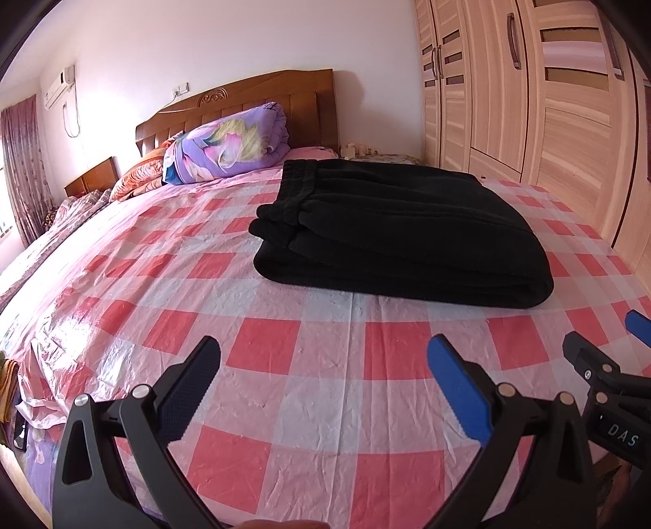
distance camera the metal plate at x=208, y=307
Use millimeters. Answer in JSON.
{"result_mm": null}

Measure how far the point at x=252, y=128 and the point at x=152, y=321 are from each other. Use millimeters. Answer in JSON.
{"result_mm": 1154}

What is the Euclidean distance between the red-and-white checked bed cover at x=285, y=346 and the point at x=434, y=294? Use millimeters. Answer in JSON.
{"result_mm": 145}

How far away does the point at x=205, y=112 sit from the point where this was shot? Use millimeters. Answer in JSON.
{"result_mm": 1501}

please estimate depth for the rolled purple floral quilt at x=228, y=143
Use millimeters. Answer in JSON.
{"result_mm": 1092}

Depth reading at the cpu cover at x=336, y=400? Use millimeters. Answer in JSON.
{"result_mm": null}

